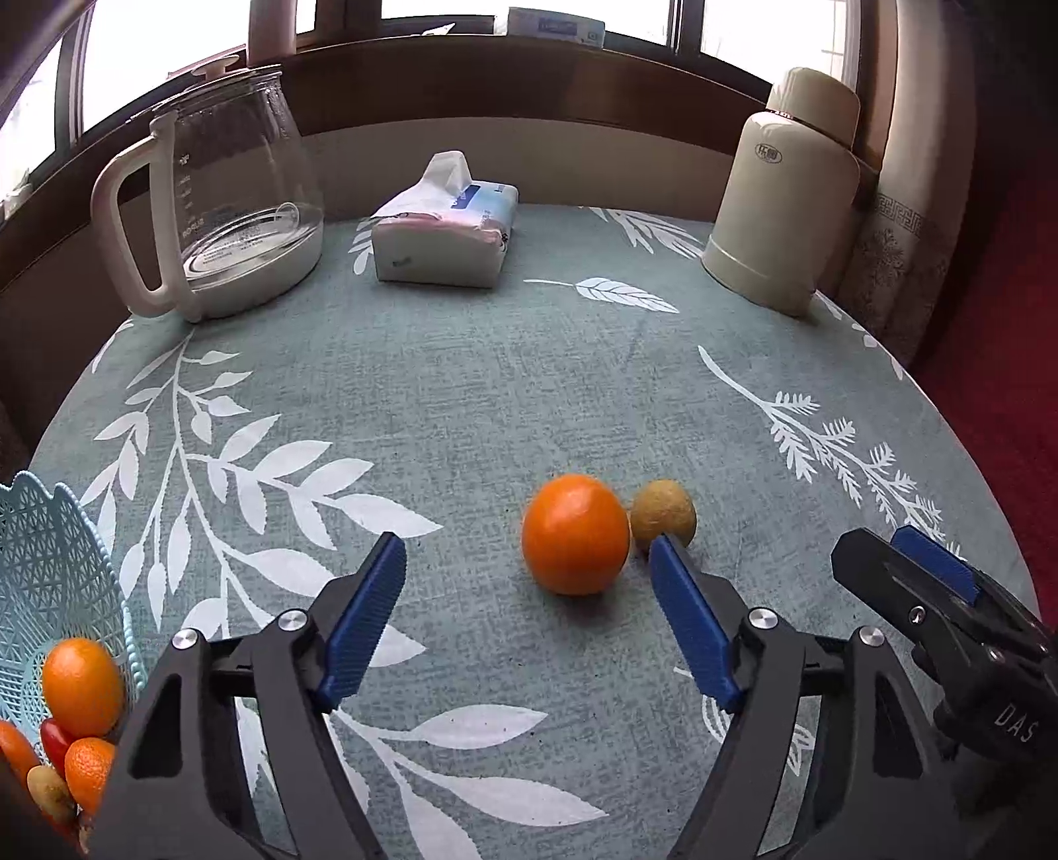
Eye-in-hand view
Q1. Checking: how far is the tissue pack @ x=442, y=231 from my camera right now? Round it. Tell me briefly.
A1. Around 10 inches.

Q2. Confirm or deny: the orange @ x=574, y=526 is wider than 1 inch. Write 1 for yes and 0 for no.
A2. 1

Q3. Tell me the distance from the viewpoint to the orange @ x=574, y=526. Round it. Tell me briefly.
A3. Close to 5 inches.

